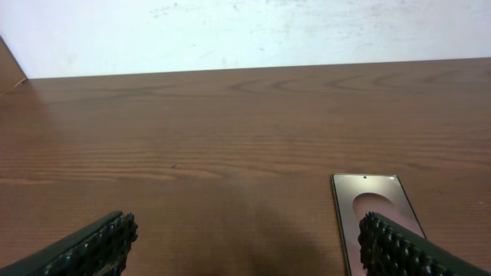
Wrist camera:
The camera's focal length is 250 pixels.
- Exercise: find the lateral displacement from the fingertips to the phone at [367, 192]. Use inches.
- 5.3 inches right
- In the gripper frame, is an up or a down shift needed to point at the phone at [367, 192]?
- Down
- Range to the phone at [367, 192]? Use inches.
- About 10.9 inches
